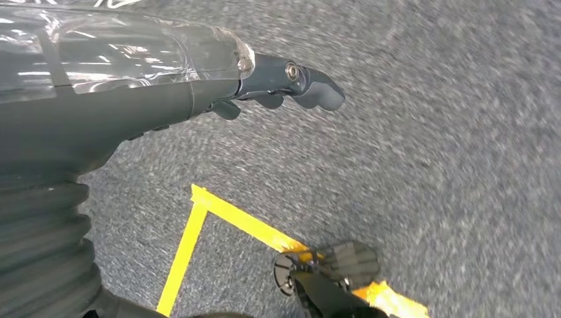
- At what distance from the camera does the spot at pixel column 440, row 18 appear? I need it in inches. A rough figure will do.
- approx. 18 inches
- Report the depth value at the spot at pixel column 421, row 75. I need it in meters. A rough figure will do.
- approx. 0.46 meters
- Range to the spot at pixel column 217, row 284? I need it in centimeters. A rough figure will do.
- approx. 53 centimeters
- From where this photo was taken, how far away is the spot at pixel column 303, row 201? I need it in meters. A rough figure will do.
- approx. 0.49 meters
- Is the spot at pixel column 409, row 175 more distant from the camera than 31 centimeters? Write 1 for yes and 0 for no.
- 1
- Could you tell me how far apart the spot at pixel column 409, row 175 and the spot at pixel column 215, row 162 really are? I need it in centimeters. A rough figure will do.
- approx. 34 centimeters
